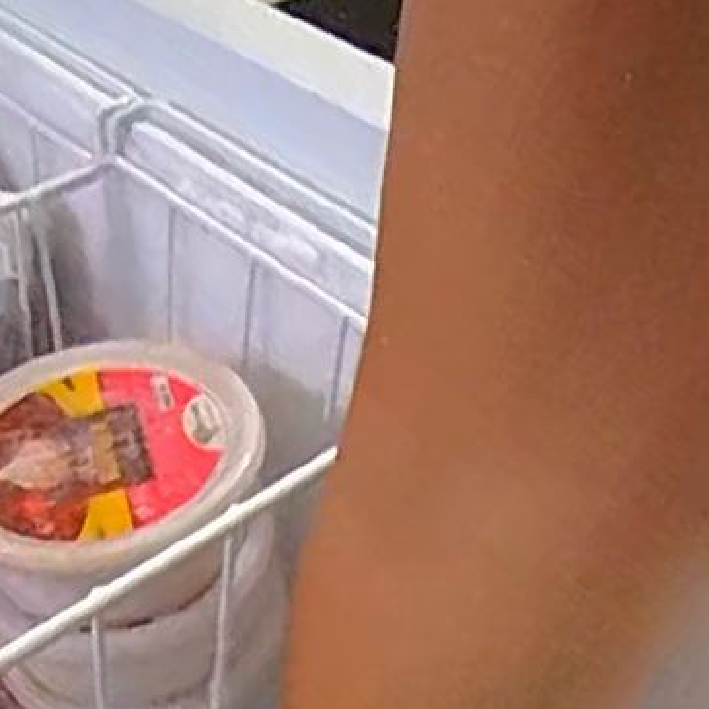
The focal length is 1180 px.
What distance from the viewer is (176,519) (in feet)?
1.261

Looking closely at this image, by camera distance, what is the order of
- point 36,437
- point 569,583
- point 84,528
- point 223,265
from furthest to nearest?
point 223,265
point 36,437
point 84,528
point 569,583

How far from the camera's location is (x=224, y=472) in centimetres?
40.0

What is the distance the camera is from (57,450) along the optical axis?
0.416 metres

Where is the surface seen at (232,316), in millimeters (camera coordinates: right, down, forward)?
(-49, -15, 470)

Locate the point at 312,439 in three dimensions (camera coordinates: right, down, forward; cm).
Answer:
(-1.6, 3.2, 44.5)

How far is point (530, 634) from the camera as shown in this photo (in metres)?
0.287

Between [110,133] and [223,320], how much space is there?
0.094 metres

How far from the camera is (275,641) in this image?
449 mm

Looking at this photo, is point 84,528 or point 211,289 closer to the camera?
point 84,528

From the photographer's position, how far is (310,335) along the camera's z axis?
17.20 inches

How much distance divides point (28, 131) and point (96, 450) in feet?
0.666

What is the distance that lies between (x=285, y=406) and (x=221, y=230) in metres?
0.072

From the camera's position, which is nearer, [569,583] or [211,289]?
[569,583]

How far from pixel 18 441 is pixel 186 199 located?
0.383 feet

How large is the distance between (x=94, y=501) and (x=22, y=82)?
11.23 inches

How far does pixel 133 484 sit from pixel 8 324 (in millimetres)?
151

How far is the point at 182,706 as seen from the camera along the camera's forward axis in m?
0.424

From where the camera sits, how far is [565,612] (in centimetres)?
28.1

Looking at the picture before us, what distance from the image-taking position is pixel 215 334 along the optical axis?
48.1cm

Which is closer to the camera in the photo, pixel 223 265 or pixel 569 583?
pixel 569 583

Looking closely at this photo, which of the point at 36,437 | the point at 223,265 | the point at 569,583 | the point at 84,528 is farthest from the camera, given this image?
the point at 223,265

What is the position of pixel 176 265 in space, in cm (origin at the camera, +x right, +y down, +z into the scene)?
(-7.4, -3.7, 48.7)
